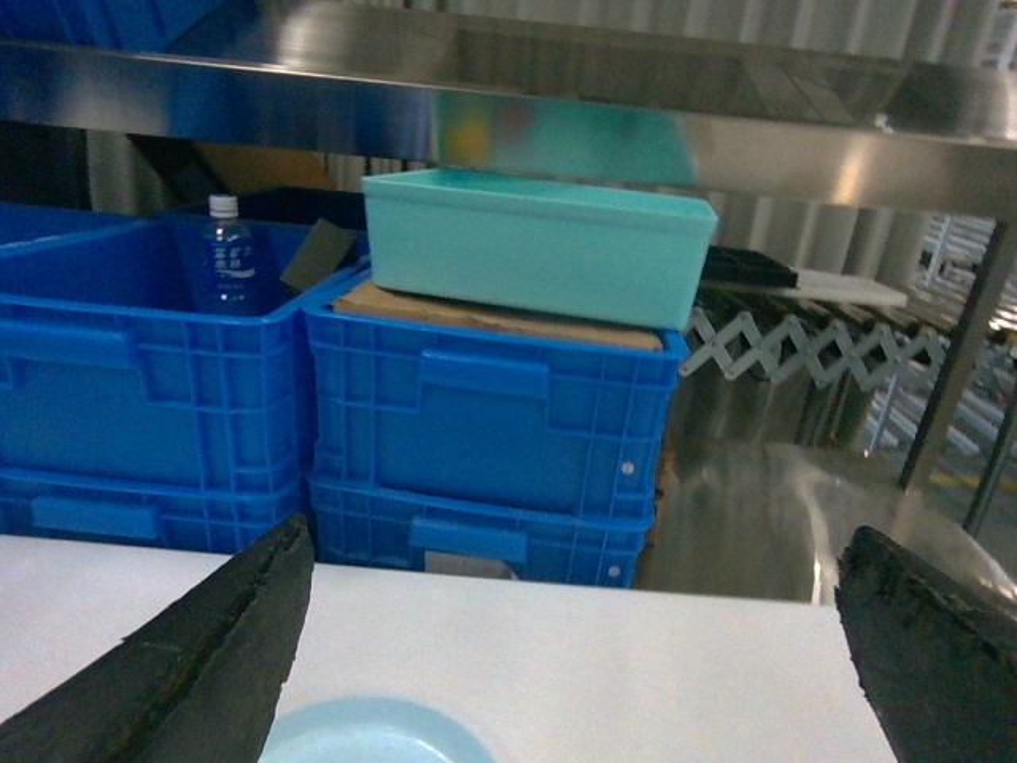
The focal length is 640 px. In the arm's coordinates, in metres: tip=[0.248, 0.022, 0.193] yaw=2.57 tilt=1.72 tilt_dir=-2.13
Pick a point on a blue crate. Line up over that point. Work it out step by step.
Blue crate: pixel (525, 422)
Where the gripper would land: below the image
Error right in the image ~ 0.002 m
Error up in the image ~ 0.405 m
Image right, in the arm's axes = (cos(yaw), sin(yaw)) = (cos(2.57), sin(2.57)) = (-0.841, 0.541)
Image up, in the arm's axes = (-sin(yaw), cos(yaw)) = (-0.541, -0.841)
Move = error right * image right + error up * image up = 0.002 * (-0.841, 0.541) + 0.405 * (-0.541, -0.841) = (-0.221, -0.340) m
New position = tip + move = (0.248, 0.022) + (-0.221, -0.340) = (0.027, -0.318) m
Length of the move = sqrt((-0.221)**2 + (-0.340)**2) = 0.406 m
Lined up already (within 0.02 m)? 0.406 >= 0.02, so no
